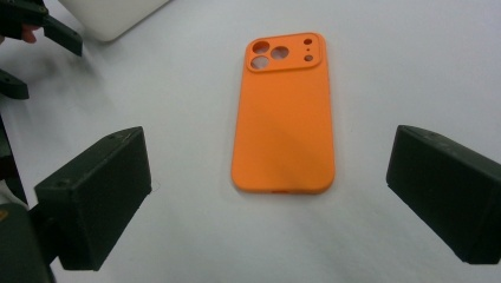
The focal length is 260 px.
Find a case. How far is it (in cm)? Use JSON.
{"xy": [284, 118], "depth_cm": 20.4}
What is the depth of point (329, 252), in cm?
16.2
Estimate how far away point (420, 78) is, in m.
0.21
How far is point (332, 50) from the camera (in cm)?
23.9
